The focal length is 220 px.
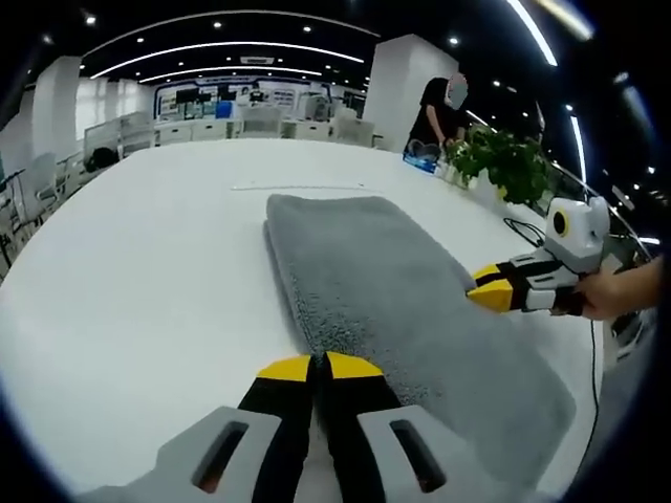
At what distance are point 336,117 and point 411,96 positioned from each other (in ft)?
3.938

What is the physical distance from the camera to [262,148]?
24.37 inches

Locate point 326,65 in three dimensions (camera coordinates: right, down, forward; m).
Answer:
(-0.051, -5.148, 4.406)

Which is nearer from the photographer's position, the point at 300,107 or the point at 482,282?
the point at 482,282

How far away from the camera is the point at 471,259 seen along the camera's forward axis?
0.267 m

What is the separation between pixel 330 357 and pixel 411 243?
16.0 centimetres

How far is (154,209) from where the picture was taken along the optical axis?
9.45 inches

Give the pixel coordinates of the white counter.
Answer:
(136, 272)

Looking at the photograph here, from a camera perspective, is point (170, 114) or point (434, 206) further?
point (170, 114)

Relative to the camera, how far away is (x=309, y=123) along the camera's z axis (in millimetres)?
2285

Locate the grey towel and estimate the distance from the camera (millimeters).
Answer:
(398, 294), 162 millimeters

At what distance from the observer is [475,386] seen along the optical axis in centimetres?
10.6

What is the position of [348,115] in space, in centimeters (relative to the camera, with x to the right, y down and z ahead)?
(29.7, -205.9, 282.1)

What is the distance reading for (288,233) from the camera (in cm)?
19.5

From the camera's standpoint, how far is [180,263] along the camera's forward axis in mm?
171

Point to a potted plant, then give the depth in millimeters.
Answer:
[504, 173], 484 millimeters

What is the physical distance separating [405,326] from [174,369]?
15.3 centimetres

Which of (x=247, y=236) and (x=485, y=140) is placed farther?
(x=485, y=140)

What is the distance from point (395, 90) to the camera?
8.485 feet

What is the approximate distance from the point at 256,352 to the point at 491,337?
0.182 meters
